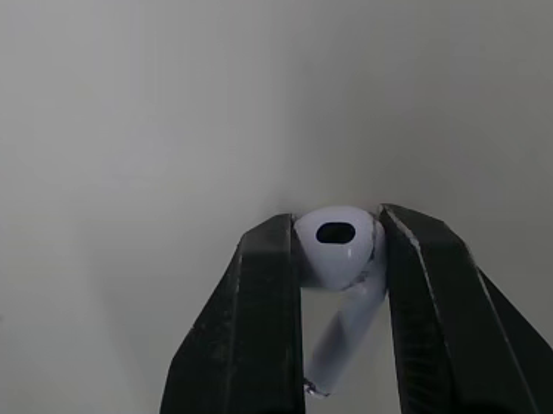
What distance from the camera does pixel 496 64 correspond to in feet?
0.287

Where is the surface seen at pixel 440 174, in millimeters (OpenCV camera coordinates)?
(27, -5, 96)

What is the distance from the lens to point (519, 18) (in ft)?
0.278

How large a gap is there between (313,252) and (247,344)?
27 mm

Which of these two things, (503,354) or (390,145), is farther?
(390,145)

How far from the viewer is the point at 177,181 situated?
4.04 inches

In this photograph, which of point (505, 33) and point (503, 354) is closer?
point (503, 354)

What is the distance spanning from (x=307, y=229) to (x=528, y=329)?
0.037 metres

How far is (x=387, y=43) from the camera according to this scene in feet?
0.291

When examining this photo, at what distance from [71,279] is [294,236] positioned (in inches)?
1.92

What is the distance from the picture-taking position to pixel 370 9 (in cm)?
8.7

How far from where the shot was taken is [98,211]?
0.107m

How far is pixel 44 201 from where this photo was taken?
10.7 cm

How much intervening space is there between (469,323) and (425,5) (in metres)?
0.048

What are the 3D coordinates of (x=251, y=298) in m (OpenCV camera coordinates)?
(-0.003, 0.011, 0.073)

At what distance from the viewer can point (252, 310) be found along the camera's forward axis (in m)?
0.072

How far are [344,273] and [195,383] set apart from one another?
0.110 feet

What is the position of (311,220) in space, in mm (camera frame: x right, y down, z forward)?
(6, 2, 96)

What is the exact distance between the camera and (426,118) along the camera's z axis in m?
0.092

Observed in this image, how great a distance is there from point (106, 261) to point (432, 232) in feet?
0.201

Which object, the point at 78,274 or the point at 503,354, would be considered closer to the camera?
the point at 503,354
